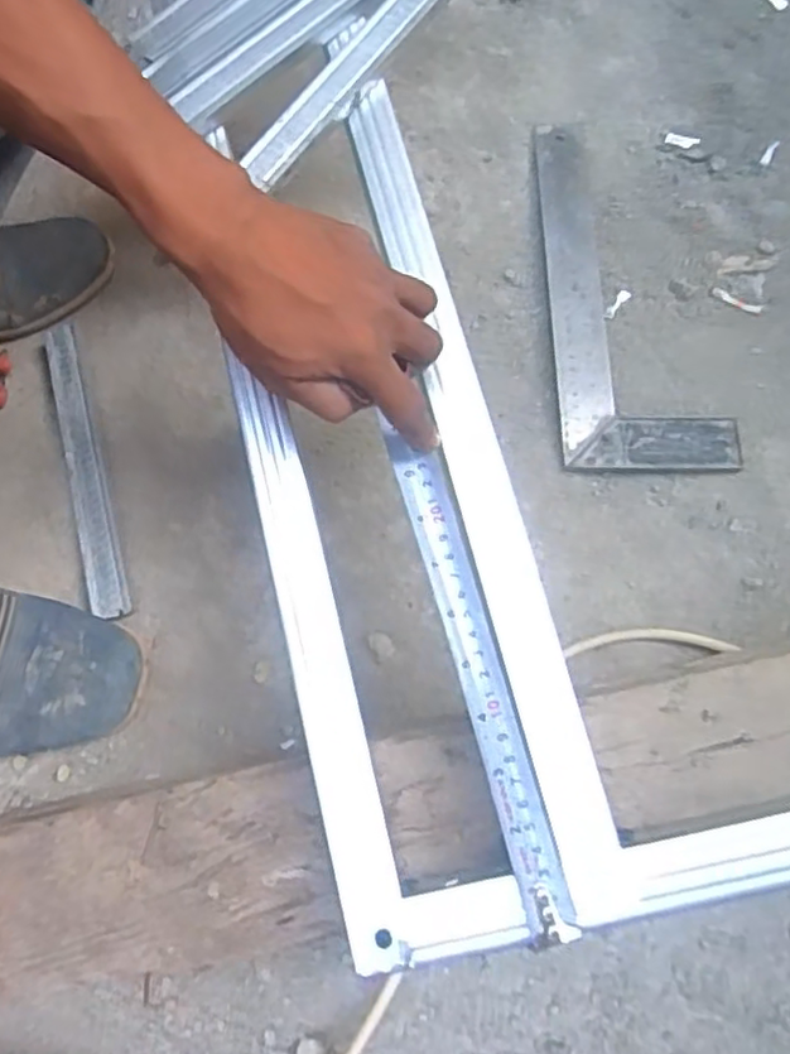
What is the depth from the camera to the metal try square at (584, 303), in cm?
61.9
